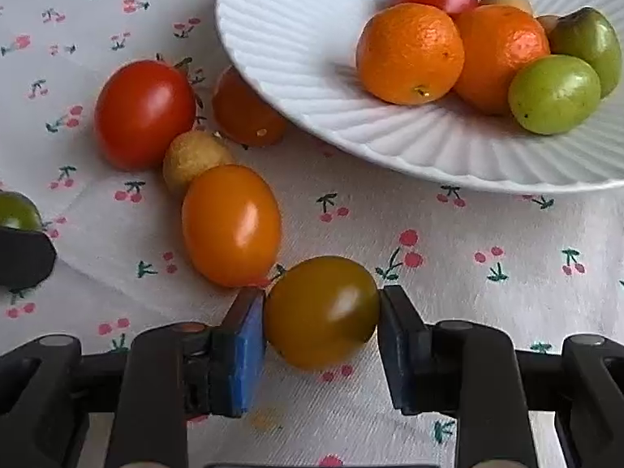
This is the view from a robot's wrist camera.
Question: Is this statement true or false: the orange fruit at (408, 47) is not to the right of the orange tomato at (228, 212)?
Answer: false

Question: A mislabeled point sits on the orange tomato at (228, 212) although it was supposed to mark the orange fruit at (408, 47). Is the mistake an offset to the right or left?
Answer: left

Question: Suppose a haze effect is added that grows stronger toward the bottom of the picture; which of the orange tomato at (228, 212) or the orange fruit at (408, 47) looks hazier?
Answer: the orange tomato

